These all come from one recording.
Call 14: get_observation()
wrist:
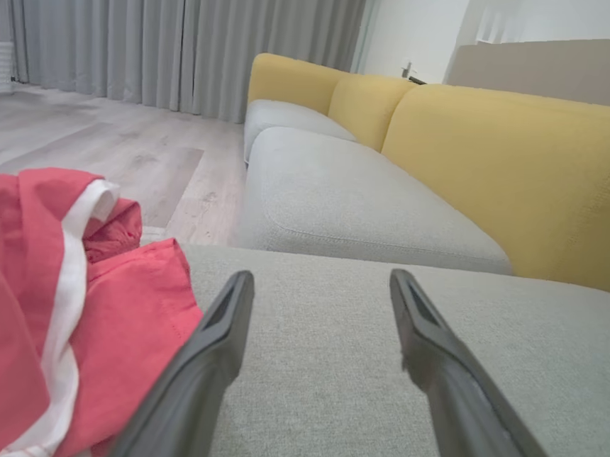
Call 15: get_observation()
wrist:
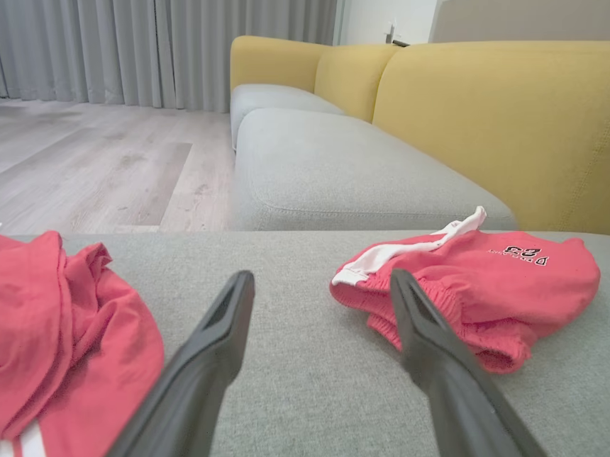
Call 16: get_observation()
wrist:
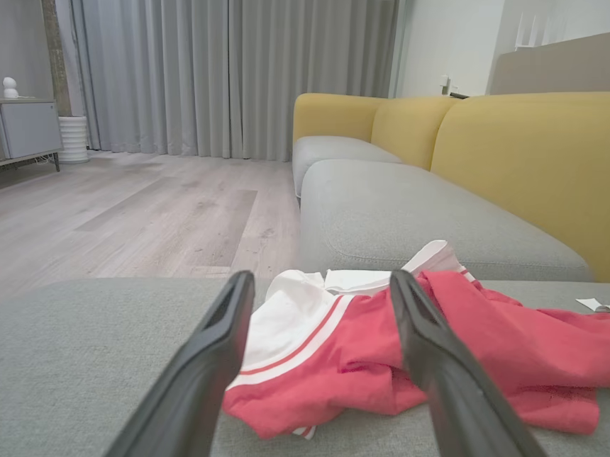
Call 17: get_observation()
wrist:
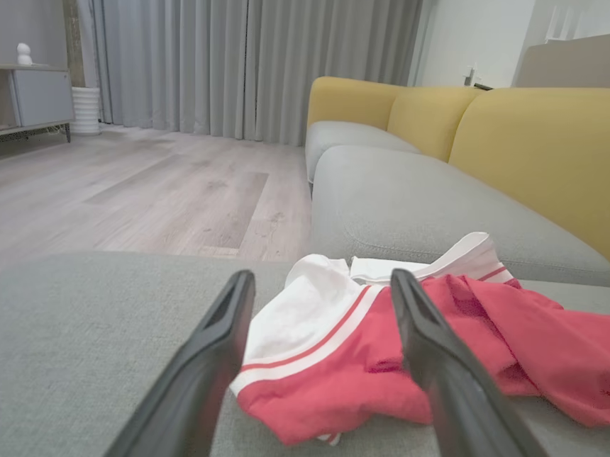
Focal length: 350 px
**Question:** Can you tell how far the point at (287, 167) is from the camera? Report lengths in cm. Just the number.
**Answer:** 257.6

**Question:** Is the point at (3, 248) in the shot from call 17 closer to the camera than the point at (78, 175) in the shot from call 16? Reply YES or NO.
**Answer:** YES.

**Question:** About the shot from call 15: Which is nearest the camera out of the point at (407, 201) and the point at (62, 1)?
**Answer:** point at (407, 201)

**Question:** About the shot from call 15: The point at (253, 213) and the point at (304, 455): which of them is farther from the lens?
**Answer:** point at (253, 213)

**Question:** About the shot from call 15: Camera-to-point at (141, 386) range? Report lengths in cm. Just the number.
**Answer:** 16.6

